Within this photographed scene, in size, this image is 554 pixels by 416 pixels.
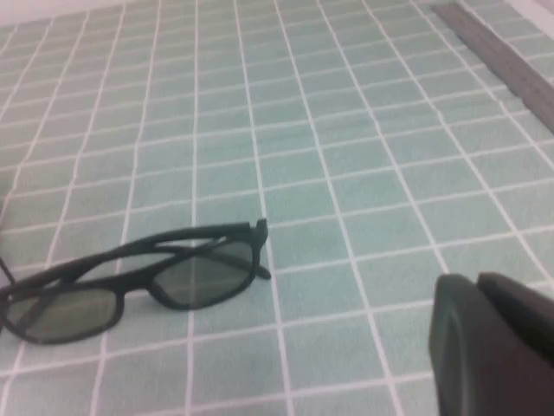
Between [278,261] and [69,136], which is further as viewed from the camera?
[69,136]

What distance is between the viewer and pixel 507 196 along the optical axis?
13.73 inches

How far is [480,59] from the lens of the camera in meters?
0.501

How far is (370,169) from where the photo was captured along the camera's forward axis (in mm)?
389

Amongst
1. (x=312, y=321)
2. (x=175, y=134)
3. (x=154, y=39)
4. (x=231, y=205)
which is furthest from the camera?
(x=154, y=39)

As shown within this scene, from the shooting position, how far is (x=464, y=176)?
37.0 cm

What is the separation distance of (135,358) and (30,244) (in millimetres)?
138

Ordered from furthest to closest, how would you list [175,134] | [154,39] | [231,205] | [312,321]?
[154,39], [175,134], [231,205], [312,321]

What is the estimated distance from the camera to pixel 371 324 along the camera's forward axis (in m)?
0.279

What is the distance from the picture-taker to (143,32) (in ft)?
2.217

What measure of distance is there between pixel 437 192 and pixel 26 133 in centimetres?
37.5

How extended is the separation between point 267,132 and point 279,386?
9.70 inches

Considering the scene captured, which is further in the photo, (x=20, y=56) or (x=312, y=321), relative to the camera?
(x=20, y=56)

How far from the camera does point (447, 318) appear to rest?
109mm

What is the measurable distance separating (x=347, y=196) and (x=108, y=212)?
17.4cm

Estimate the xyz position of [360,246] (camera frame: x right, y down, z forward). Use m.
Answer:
(0.057, 0.021, 0.327)

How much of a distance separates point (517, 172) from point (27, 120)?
44.0cm

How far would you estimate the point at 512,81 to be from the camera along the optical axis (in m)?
0.455

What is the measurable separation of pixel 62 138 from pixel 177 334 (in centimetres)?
27.2

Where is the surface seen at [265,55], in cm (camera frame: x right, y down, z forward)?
(-0.5, -17.4, 57.5)

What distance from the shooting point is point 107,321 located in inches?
11.83

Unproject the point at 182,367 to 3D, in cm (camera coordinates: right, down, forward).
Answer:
(-4.5, 8.0, 27.2)
